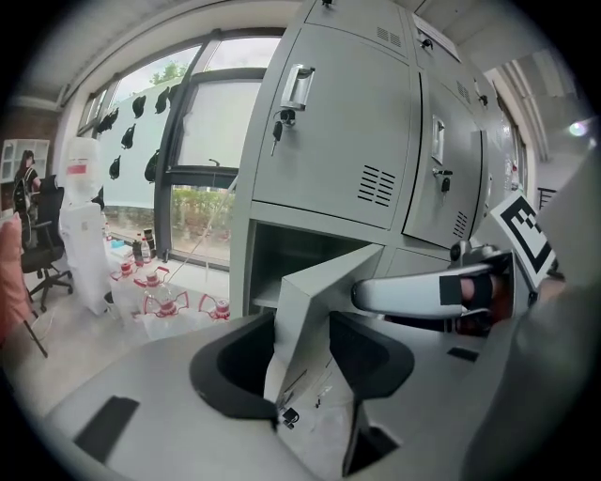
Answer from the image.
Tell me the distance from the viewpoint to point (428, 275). It's 7.4 cm away.
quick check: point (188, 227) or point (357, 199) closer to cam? Looks like point (357, 199).
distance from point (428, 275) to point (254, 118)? About 30.2 cm apart.
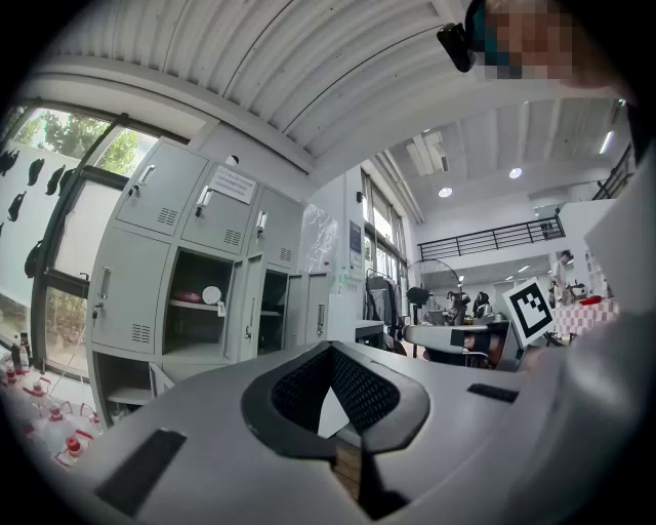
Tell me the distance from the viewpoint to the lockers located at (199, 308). It's 51.1 cm away.
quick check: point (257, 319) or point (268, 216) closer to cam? Looks like point (257, 319).
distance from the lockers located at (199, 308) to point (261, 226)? About 47.9 cm apart.
